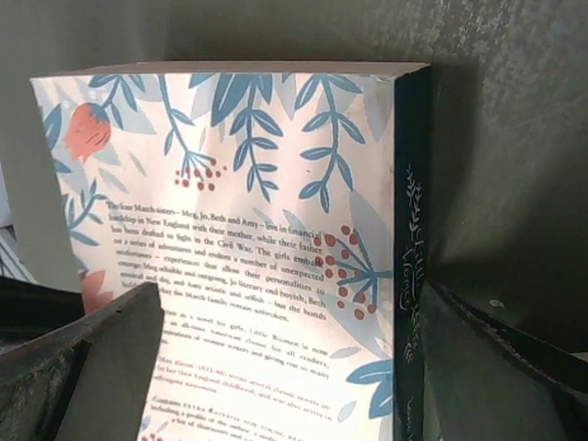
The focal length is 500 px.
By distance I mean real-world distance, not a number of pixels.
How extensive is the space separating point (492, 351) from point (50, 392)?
78mm

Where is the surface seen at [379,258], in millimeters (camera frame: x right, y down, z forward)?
(23, 10, 133)

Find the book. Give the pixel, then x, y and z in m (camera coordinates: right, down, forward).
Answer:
(240, 231), at (-0.017, 0.004, 0.156)

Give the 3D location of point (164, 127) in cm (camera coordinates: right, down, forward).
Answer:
(-4.0, -2.9, 15.4)

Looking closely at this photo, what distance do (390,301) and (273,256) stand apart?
39 millimetres

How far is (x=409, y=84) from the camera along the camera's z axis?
0.12m

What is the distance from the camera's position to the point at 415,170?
0.13 meters

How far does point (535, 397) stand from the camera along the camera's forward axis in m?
0.08

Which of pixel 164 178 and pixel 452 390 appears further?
pixel 164 178

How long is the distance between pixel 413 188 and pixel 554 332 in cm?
5.2

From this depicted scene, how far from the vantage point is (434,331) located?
0.428 ft

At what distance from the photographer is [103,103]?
16.0 centimetres

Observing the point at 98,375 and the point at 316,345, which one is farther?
the point at 316,345

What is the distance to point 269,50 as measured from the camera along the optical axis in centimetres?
16.4

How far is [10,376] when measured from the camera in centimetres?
7.8

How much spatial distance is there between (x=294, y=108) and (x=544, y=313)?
0.08m

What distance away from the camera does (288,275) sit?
15.3 centimetres

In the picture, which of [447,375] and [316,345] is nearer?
[447,375]
